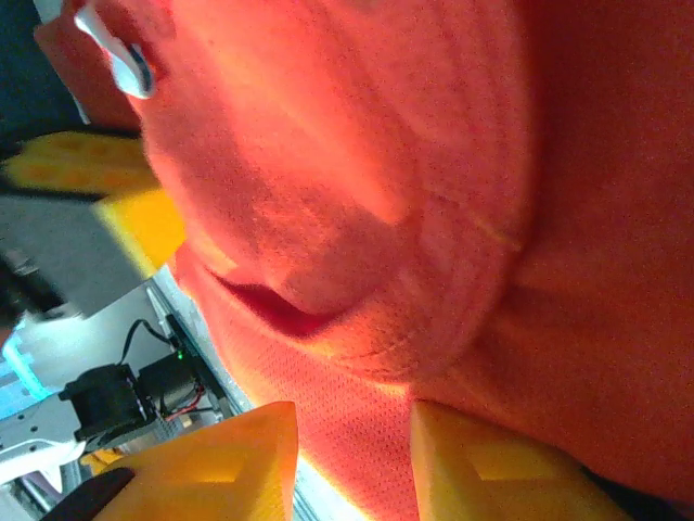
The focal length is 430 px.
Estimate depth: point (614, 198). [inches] About 2.2 inches.
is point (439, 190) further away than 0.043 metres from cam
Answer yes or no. Yes.
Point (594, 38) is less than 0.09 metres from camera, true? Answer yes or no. Yes.
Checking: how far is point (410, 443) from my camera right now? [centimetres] About 9.6 centimetres.
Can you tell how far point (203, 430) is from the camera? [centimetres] About 7.6 centimetres.
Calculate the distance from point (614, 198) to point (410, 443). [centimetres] About 6.8 centimetres.
